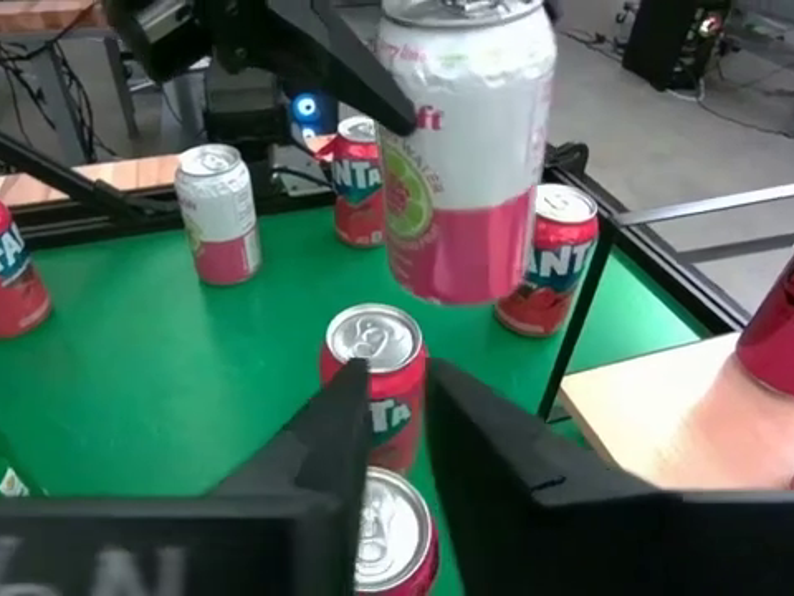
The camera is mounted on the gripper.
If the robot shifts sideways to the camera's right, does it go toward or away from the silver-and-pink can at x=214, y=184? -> away from
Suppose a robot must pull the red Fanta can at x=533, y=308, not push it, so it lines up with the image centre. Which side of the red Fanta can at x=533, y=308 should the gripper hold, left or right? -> left
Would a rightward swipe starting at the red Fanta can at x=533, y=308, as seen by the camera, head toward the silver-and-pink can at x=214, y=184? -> no
